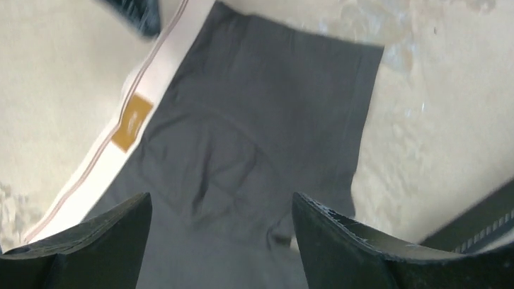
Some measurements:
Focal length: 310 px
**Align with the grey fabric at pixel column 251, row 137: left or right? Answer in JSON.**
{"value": "right"}

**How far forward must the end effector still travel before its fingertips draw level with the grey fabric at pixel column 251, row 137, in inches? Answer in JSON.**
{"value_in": 4.5}

